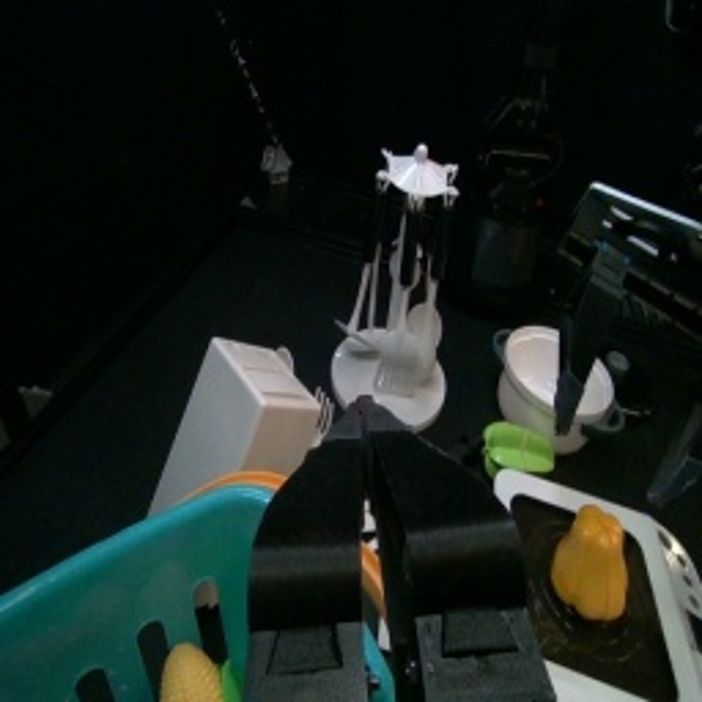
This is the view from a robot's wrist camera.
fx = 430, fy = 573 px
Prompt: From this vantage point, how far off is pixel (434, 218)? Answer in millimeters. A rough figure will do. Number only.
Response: 387

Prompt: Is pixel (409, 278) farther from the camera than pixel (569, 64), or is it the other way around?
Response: pixel (569, 64)

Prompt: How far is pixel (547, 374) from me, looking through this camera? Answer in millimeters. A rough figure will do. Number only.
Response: 491

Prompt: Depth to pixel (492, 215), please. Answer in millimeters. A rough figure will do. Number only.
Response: 583

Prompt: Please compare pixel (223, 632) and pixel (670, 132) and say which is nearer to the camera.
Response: pixel (223, 632)

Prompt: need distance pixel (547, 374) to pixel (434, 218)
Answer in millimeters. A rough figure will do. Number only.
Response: 212

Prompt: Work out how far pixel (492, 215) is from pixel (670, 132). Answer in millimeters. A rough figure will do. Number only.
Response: 347

